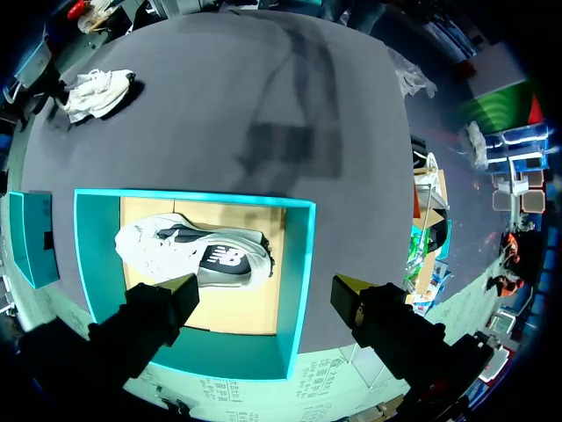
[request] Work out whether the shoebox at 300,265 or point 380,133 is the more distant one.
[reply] Point 380,133 is farther.
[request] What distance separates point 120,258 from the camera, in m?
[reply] About 0.299 m.
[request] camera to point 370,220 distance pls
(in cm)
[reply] Close to 36.8 cm.
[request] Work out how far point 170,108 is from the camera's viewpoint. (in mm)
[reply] About 311 mm.
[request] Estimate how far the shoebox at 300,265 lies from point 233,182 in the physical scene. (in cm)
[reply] Somewhere around 19.3 cm.
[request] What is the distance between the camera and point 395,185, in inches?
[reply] Close to 14.7 in.
